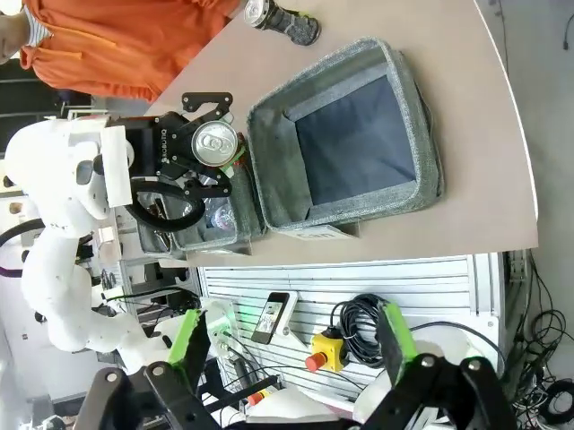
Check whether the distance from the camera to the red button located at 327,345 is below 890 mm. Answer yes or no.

Yes

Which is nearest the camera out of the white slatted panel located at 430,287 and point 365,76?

Point 365,76 is closer to the camera.

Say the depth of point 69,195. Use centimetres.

Maybe 32.2 cm.

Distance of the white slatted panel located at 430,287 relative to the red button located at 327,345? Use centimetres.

Just about 27.4 cm.

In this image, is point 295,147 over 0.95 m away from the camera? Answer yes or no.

No

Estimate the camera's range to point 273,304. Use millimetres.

Maybe 844 mm.

